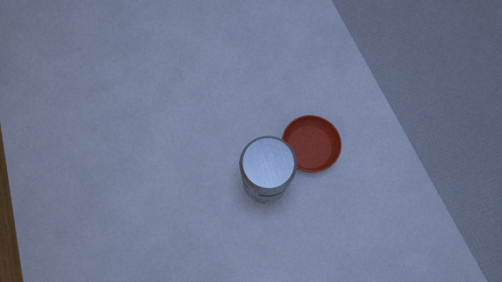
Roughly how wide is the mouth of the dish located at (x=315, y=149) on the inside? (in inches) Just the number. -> 3.3
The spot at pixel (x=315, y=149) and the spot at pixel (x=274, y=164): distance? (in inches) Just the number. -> 5.9
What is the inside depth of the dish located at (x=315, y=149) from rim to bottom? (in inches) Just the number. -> 0.8
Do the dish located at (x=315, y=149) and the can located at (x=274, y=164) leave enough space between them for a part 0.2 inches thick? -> Yes
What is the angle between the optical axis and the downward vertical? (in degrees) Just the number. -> 18
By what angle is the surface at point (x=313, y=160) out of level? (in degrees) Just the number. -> 0
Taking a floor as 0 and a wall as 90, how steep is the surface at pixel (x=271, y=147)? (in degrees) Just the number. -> 0
